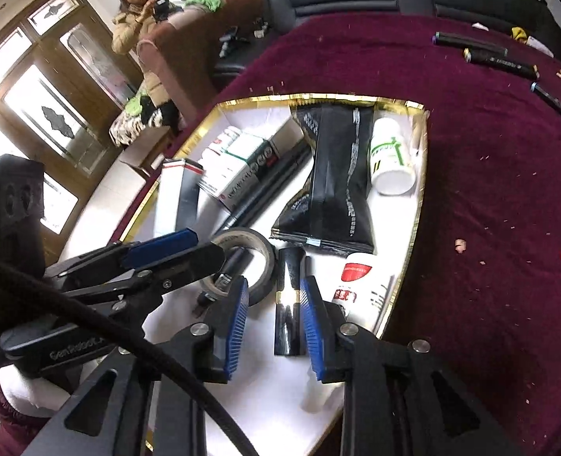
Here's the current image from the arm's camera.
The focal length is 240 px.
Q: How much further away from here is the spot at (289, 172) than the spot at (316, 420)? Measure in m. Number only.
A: 0.094
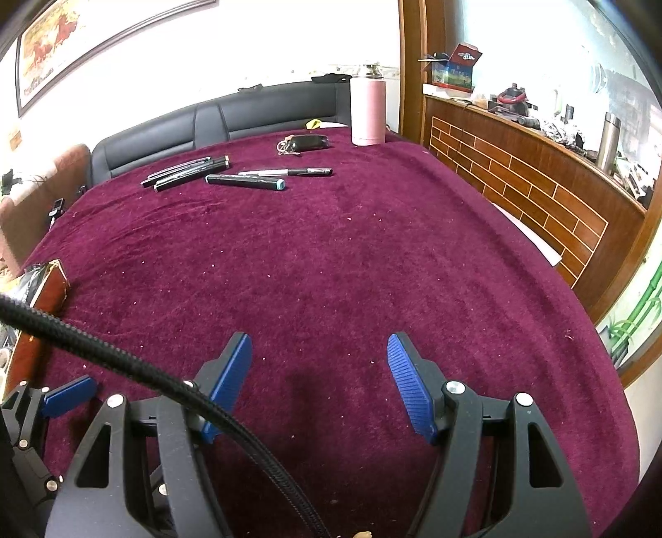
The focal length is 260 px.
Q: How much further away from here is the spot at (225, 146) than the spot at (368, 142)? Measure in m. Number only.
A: 0.080
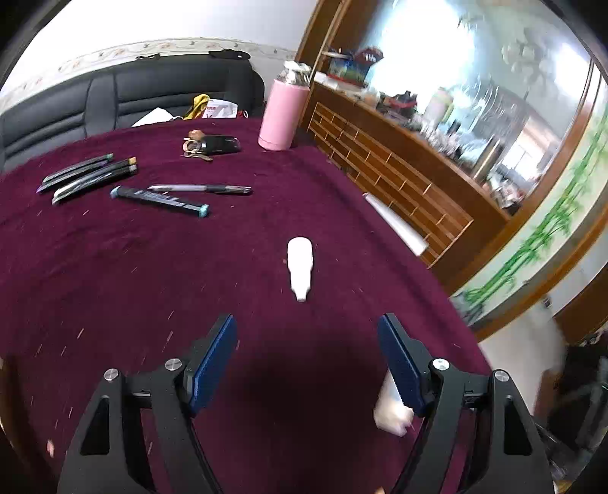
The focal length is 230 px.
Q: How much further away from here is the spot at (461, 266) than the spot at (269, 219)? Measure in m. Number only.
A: 0.453
